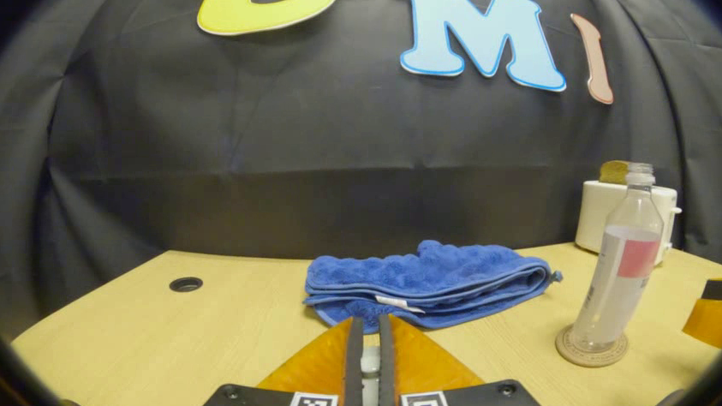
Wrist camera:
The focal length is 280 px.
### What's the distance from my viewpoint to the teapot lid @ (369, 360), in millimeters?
96 mm

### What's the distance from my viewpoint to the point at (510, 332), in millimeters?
239 mm

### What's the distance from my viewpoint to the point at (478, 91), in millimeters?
437 mm

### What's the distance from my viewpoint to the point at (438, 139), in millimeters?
452 mm

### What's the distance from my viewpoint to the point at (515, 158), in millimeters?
458 mm

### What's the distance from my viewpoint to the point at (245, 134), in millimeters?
440 mm

